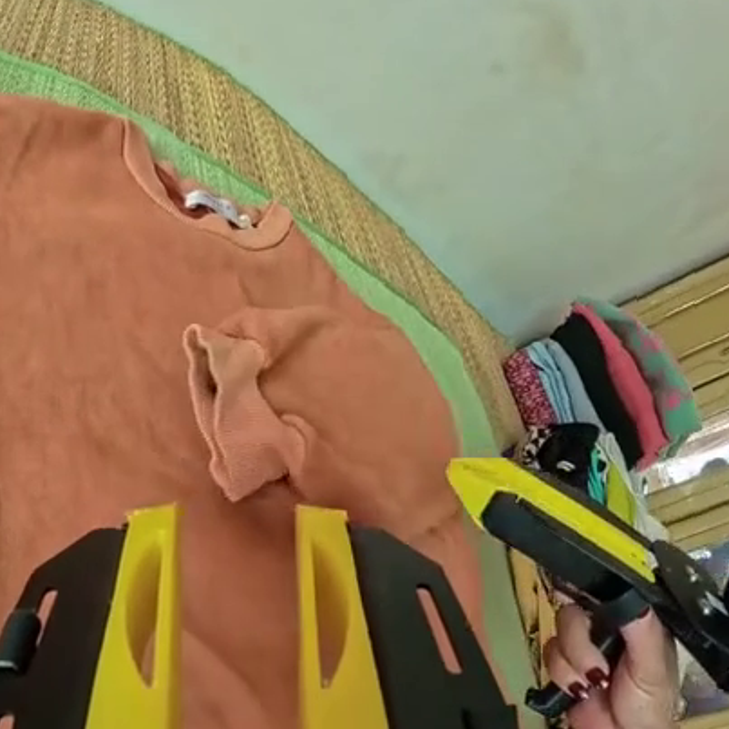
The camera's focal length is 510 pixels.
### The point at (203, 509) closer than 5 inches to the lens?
no

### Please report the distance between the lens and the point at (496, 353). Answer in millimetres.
1429

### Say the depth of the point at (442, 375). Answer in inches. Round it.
33

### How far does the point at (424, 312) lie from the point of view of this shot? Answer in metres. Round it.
0.94

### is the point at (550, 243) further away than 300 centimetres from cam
no

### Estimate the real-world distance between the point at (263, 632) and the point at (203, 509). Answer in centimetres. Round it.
8

